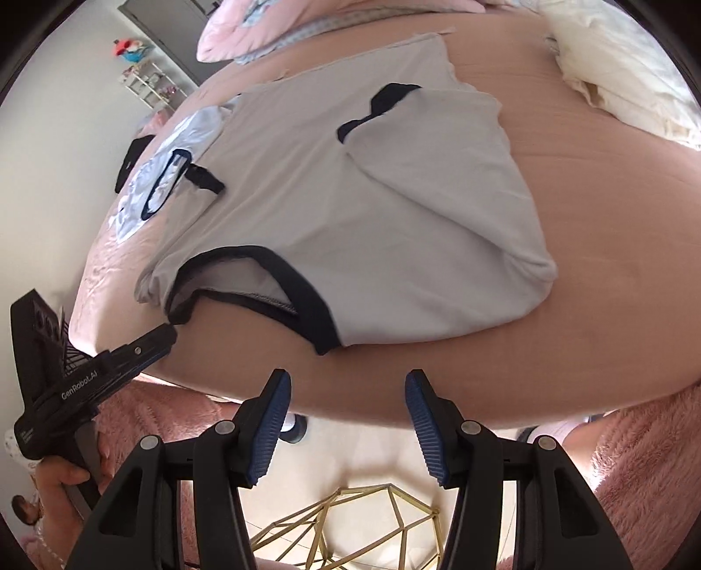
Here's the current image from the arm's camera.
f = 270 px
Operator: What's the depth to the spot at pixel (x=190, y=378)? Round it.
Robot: roughly 0.19 m
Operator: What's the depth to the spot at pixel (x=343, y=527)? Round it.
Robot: roughly 0.48 m
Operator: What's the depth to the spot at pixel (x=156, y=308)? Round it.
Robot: roughly 0.24 m
